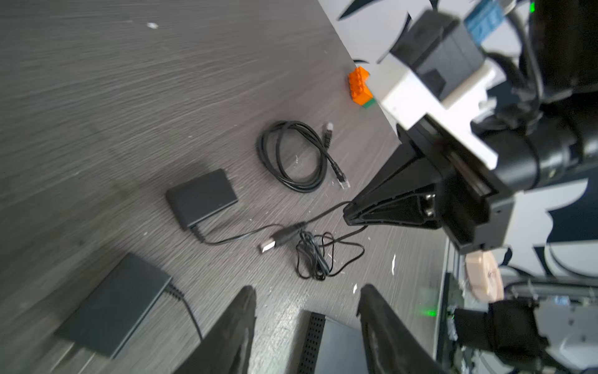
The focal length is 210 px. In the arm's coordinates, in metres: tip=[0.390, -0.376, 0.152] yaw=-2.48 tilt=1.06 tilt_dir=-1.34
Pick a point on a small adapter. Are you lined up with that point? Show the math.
Small adapter: pixel (202, 196)
Going straight down, the gripper lands at: (216, 294)
Gap right in the picture ≈ -0.032 m
Gap up in the picture ≈ 0.073 m
Picture right, in the arm's axes = (cos(yaw), sin(yaw)) = (cos(-2.48), sin(-2.48)) = (-0.789, -0.614)
Picture up, in the arm's axes = (-sin(yaw), cos(yaw)) = (0.614, -0.789)
Move = gap right * picture right + gap up * picture up = -0.032 * (-0.789, -0.614) + 0.073 * (0.614, -0.789) = (0.070, -0.038) m
Goal = tip + move = (0.390, -0.376) + (0.070, -0.038) = (0.460, -0.414) m
Length of the move = sqrt(0.070^2 + (-0.038)^2) = 0.080 m
Lined up (within 0.02 m)? 0.080 >= 0.02, so no
